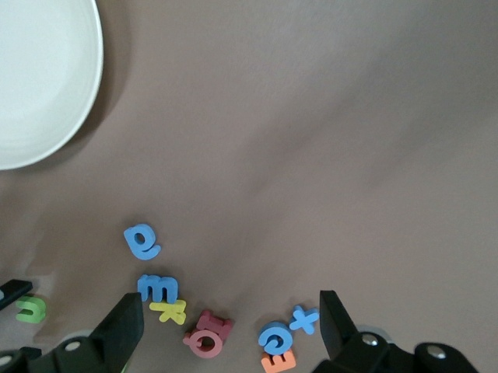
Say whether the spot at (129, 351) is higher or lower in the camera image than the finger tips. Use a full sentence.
In the camera image, the spot at (129, 351) appears lower than the finger tips.

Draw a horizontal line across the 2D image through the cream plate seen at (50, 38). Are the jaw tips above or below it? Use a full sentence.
The jaw tips appear below the cream plate seen at (50, 38) in the 2D image.

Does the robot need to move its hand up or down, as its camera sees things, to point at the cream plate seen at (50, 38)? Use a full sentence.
Going by the hand-eye camera, the hand must shift toward the cream plate seen at (50, 38) up.

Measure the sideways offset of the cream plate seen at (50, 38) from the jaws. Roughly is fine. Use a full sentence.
With respect to the gripper tips, the lateral displacement of the cream plate seen at (50, 38) is 15 cm left.

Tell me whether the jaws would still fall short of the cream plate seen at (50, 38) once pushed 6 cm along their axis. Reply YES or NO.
YES

